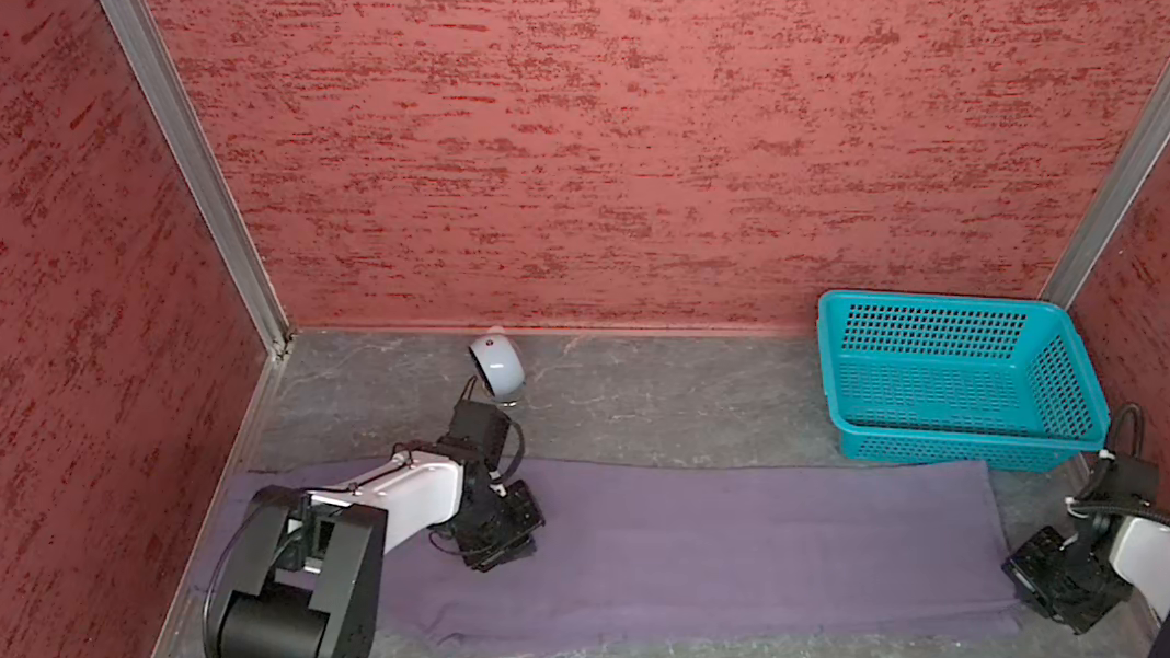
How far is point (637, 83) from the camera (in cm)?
94.7
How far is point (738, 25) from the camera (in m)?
0.892
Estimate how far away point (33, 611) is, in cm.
75.6
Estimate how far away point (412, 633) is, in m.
0.921
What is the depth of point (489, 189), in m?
1.063
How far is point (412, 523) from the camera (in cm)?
65.7
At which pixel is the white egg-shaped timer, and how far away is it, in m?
(495, 357), 1.095 m
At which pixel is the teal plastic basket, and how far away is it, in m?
(993, 383), 1.179 m
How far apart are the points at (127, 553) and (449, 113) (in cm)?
64.1
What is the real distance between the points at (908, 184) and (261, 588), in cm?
92.3
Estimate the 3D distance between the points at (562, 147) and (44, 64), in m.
0.543
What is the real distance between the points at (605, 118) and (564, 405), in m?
0.399
